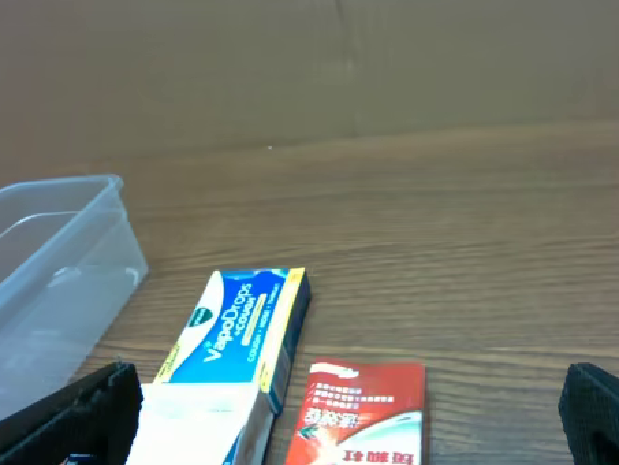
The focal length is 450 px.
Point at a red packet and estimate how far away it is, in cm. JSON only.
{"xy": [362, 423], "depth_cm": 23.5}
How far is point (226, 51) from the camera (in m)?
0.602
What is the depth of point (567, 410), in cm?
9.3
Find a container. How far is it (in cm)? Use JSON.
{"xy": [30, 268], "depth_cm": 29.3}
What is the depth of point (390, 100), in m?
0.598
